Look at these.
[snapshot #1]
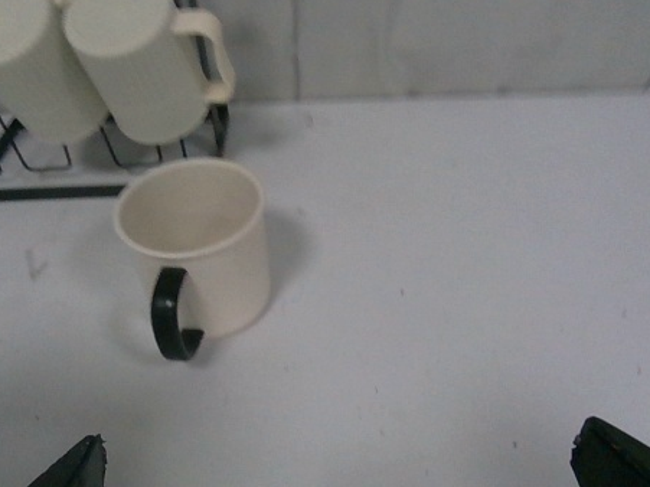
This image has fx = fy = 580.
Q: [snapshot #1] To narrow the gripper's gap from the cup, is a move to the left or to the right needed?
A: left
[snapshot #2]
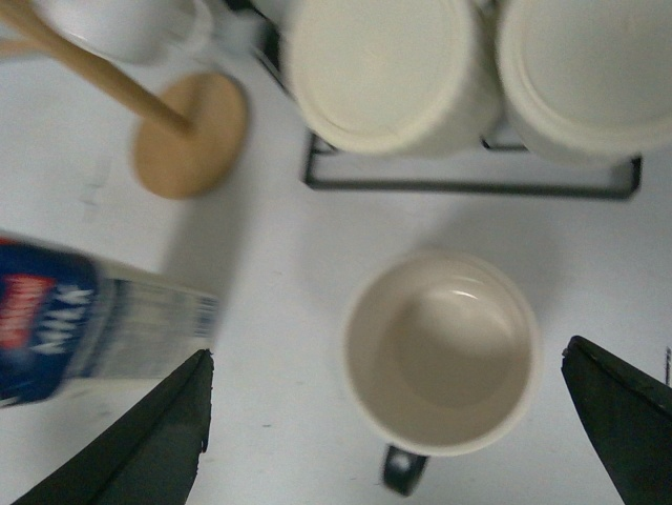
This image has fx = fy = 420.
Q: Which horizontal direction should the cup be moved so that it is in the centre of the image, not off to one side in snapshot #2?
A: left
